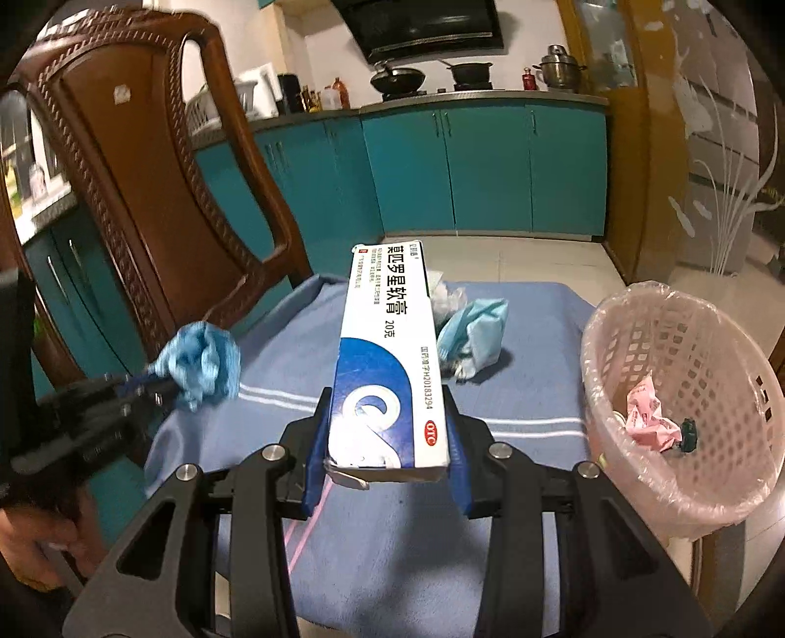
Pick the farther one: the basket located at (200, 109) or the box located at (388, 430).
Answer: the basket
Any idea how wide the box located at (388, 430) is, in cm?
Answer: 4 cm
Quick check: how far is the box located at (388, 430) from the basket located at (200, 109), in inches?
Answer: 42 in
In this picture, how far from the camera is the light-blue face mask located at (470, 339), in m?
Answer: 0.27 m
